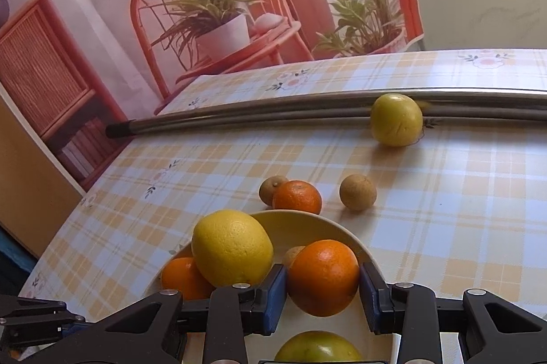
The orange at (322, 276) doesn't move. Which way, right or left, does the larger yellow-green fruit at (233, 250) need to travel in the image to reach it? right
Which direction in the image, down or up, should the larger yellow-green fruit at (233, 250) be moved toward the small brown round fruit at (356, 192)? up
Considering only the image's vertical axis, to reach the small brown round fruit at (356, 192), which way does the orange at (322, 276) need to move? up
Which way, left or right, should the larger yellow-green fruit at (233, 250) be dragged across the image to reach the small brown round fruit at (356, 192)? right
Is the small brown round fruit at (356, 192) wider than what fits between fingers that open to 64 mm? nope
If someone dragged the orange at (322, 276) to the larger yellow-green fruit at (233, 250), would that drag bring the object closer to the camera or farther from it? farther
